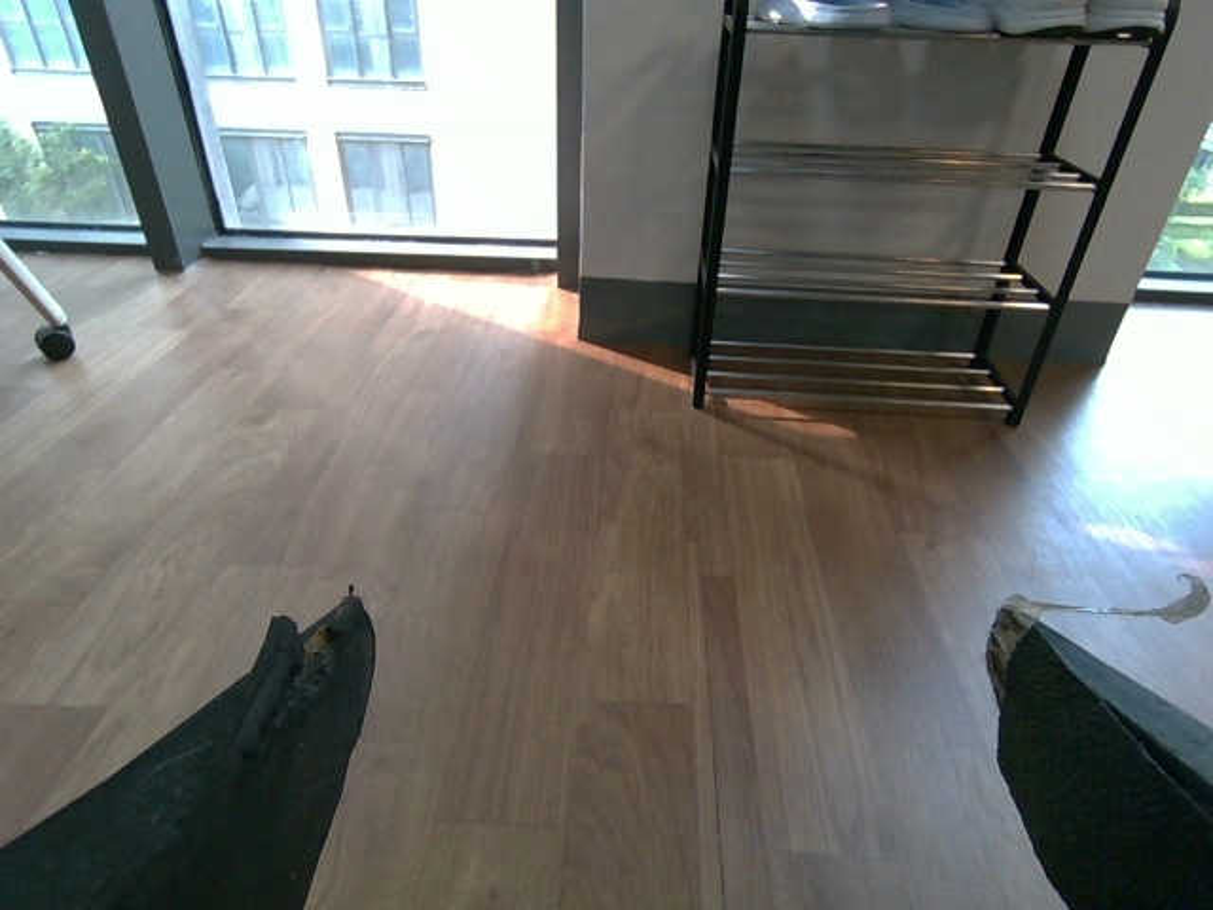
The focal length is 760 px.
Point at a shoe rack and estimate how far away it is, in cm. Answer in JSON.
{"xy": [961, 380], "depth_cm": 124.8}
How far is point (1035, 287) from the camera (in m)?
1.192
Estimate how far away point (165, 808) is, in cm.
6.2
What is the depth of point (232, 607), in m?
0.782
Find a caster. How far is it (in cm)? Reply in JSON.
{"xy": [52, 340], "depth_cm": 124.4}
